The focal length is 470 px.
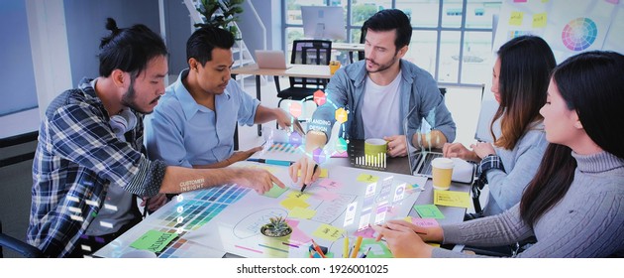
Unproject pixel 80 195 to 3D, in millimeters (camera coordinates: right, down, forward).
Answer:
(-645, 156, 1296)

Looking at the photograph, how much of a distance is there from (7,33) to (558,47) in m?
4.42

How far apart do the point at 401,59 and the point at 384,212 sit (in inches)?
46.7

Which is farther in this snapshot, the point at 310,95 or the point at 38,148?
the point at 310,95

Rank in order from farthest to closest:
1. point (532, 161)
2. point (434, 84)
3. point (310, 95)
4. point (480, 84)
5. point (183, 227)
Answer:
point (480, 84) → point (310, 95) → point (434, 84) → point (532, 161) → point (183, 227)

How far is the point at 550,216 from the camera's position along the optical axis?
104 centimetres

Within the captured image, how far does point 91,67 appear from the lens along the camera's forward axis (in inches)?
184

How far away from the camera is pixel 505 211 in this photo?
1.27m

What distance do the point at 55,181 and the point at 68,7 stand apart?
352cm

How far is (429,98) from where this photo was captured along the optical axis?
216 centimetres

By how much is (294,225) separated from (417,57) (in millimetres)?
6202

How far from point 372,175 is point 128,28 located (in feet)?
2.87

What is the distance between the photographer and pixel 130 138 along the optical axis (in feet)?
5.12

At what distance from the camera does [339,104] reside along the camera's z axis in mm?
2197

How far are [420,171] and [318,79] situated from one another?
10.2 feet

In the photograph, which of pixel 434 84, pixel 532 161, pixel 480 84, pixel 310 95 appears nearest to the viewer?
pixel 532 161

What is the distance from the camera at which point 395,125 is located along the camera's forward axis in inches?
84.7

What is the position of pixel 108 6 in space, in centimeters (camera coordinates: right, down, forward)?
(-213, -138, 487)

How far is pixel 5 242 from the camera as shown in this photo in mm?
1089

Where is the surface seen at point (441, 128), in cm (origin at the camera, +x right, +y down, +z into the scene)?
(57, -5, 204)

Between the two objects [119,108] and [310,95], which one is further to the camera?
[310,95]

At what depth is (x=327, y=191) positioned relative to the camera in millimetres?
1373
